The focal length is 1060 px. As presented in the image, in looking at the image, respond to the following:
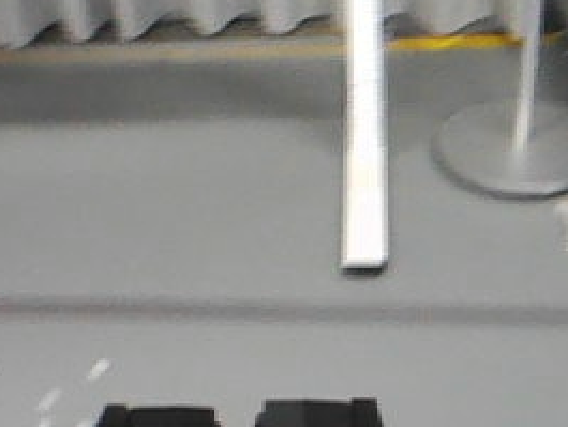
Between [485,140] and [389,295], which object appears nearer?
[389,295]

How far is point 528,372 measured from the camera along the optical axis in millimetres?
1371

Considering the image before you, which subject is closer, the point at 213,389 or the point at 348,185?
the point at 213,389

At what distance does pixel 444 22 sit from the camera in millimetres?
2121

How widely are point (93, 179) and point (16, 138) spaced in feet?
0.728

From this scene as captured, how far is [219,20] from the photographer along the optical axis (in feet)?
7.005

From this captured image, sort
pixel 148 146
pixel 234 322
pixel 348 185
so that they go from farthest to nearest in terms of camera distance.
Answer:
pixel 148 146 → pixel 348 185 → pixel 234 322

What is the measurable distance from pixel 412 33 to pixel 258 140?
480 mm

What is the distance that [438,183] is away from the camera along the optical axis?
172.5 centimetres

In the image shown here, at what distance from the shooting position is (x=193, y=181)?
69.84 inches

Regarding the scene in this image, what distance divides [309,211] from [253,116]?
321 millimetres

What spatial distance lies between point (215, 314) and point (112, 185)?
390 mm

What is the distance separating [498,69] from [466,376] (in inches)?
32.15

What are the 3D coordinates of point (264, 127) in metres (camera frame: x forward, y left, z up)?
(1.905, 0.035, 0.155)

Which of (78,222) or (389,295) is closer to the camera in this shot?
(389,295)

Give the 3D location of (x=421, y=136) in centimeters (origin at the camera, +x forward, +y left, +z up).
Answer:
(184.4, -23.7, 13.4)

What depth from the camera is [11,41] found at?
84.44 inches

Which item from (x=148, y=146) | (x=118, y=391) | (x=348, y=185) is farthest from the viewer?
(x=148, y=146)

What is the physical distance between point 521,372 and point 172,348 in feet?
1.518

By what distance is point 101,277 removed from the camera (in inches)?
62.21

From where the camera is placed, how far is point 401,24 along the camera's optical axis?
2.150m

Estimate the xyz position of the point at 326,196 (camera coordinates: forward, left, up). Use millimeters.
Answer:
(1715, -69, 28)

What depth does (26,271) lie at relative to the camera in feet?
5.251
